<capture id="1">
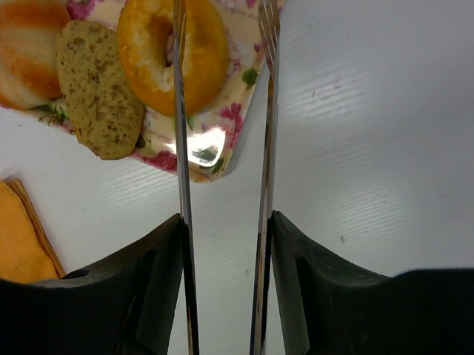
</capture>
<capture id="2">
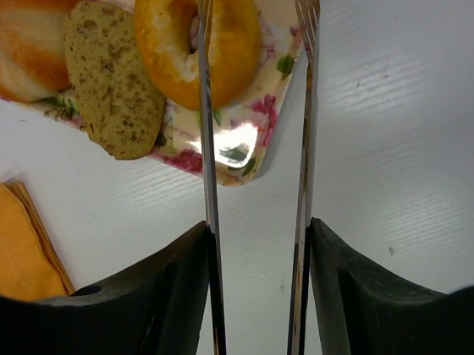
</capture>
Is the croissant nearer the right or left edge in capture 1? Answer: left
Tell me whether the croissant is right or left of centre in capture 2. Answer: left
